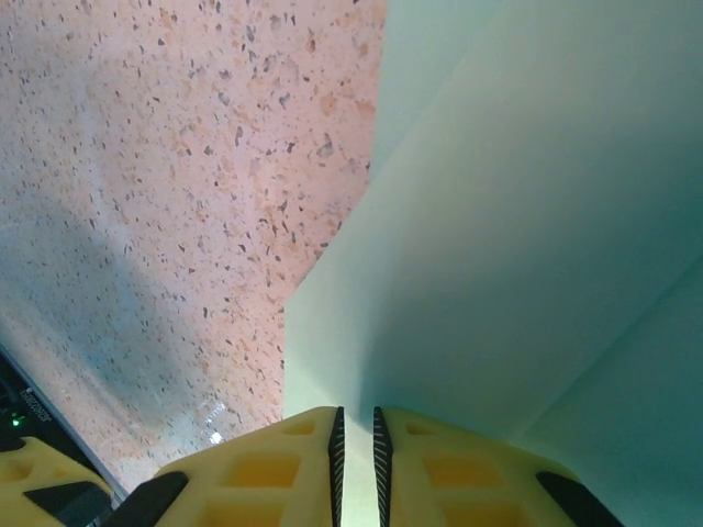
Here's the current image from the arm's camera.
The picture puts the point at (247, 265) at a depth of 12 cm.
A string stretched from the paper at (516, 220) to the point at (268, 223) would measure 6 cm.
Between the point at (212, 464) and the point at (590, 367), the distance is 6 cm.
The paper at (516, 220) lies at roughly 7 cm from the camera.
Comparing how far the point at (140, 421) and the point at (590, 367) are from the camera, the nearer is the point at (590, 367).
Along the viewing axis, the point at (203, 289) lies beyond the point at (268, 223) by 3 cm.
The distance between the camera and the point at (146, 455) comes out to 23 cm.
